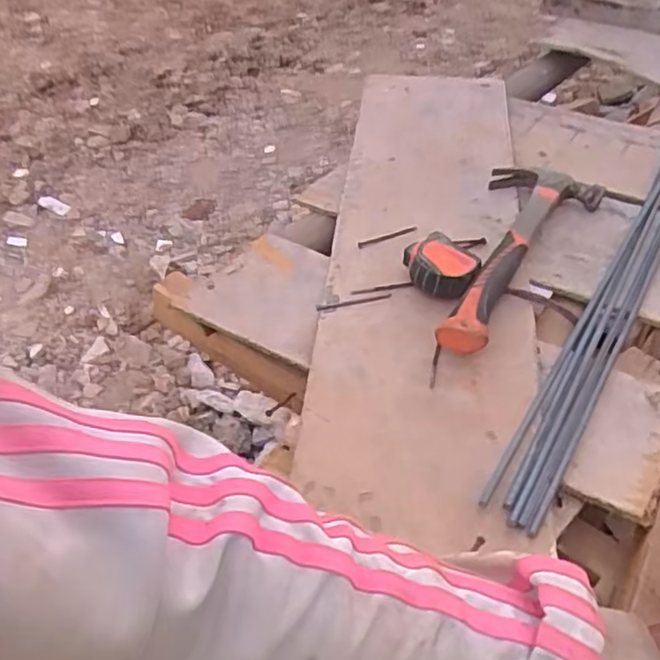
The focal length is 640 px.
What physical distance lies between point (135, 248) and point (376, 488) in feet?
6.198

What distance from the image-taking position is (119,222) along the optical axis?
2422 mm

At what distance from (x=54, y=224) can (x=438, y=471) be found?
221.2cm

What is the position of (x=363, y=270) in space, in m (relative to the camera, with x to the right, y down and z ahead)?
(0.036, -0.063, 0.680)

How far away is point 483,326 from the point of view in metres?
0.582

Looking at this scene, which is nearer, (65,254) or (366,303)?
(366,303)

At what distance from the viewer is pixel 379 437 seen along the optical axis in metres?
0.541

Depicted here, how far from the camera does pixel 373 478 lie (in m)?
0.511

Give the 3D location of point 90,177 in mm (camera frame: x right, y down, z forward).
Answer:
(-945, -600, 2543)

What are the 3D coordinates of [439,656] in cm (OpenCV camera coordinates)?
(5.3, 15.7, 31.1)

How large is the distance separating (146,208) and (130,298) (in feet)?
1.529

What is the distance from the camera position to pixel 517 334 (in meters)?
0.614

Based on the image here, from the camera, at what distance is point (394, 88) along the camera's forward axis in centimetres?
100.3

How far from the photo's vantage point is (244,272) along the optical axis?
70.3 centimetres

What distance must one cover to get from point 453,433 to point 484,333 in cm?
9.7

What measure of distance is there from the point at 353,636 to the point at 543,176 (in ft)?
2.002

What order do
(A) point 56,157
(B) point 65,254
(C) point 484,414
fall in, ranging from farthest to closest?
(A) point 56,157
(B) point 65,254
(C) point 484,414

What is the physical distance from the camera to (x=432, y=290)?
2.103ft

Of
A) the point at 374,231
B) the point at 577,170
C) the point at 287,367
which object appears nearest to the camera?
the point at 287,367

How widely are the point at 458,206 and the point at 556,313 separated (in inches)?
7.33

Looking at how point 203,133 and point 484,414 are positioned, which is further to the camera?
point 203,133

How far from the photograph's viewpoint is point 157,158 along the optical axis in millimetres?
2672

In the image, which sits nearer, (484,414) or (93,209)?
(484,414)
